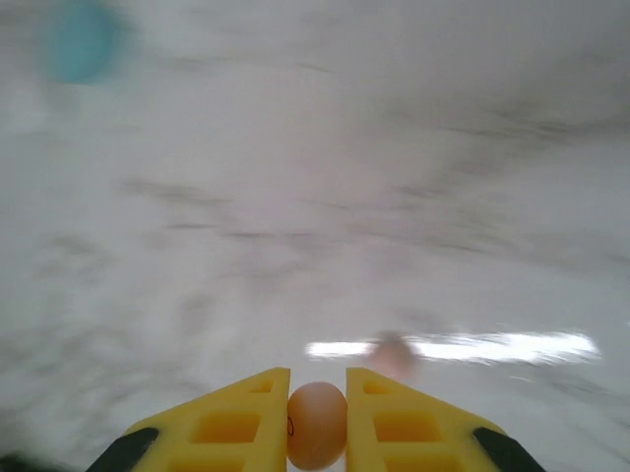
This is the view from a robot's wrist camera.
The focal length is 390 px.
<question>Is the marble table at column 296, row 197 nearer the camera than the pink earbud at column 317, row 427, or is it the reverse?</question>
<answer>the pink earbud</answer>
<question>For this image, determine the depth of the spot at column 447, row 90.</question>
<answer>Around 16.6 centimeters.</answer>
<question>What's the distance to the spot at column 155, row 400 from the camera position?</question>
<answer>It's 31.3 centimeters away.</answer>
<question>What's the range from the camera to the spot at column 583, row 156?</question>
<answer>It's about 14.8 centimeters away.</answer>
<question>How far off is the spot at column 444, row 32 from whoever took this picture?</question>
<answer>That's 16.2 centimeters.</answer>
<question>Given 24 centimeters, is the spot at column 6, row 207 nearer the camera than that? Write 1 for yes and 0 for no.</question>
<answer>0</answer>
